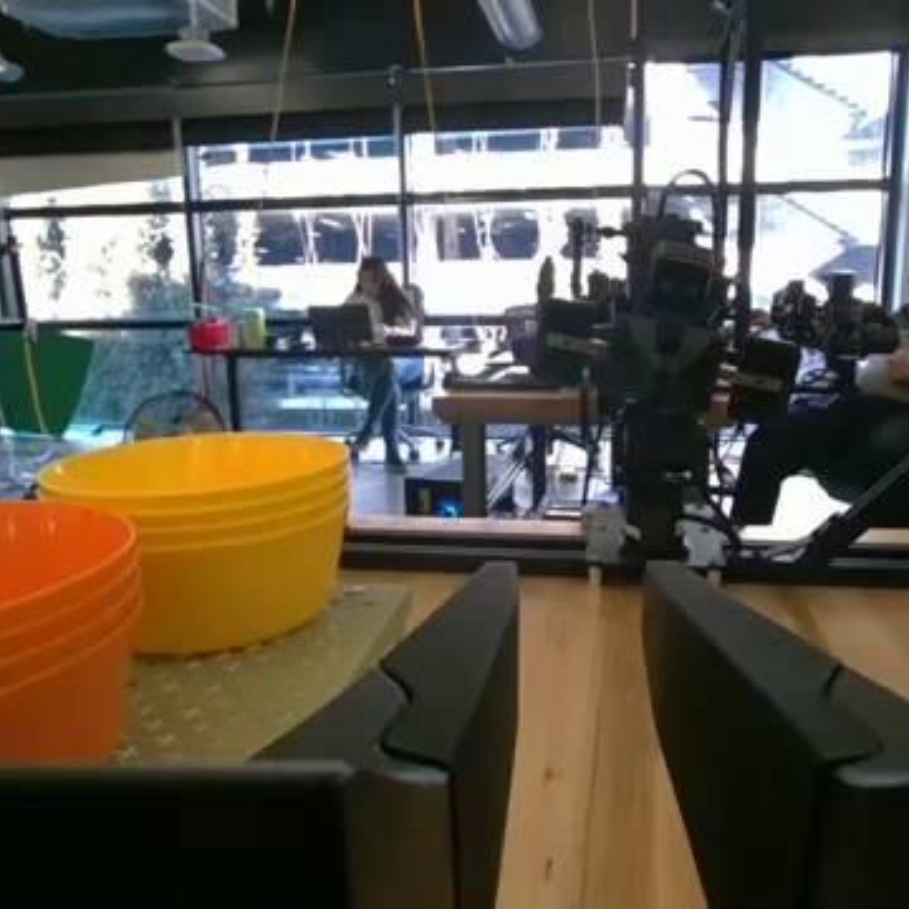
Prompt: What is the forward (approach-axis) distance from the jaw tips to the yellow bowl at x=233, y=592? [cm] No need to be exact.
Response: Approximately 17 centimeters.

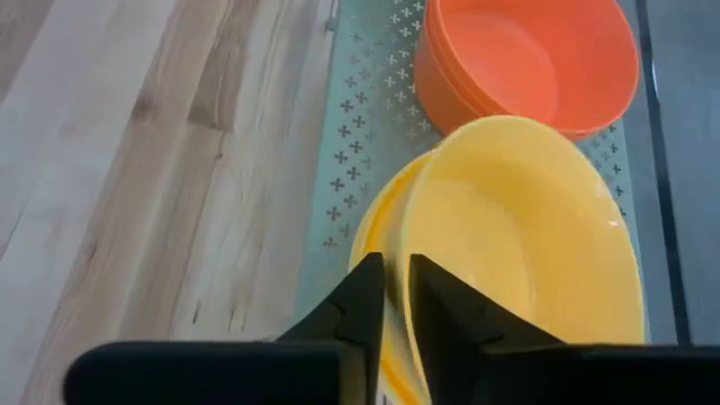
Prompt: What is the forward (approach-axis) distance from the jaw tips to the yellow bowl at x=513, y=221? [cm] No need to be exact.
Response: Approximately 5 centimeters.

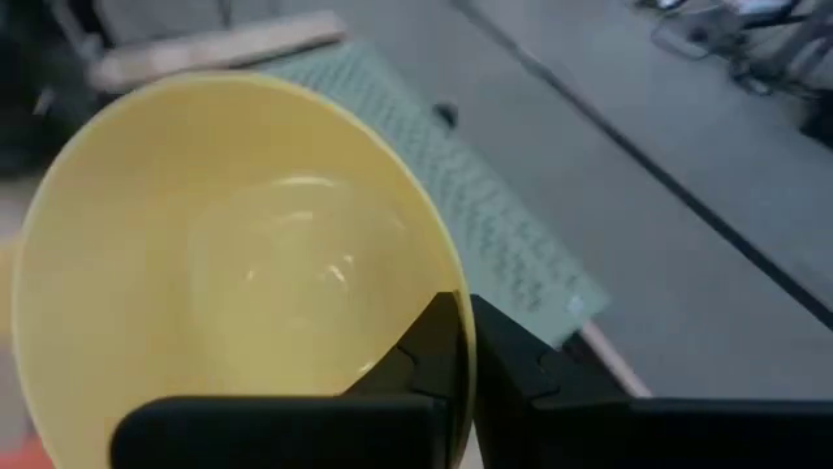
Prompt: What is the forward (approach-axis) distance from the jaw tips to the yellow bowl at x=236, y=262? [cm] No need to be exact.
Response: Approximately 3 centimeters.

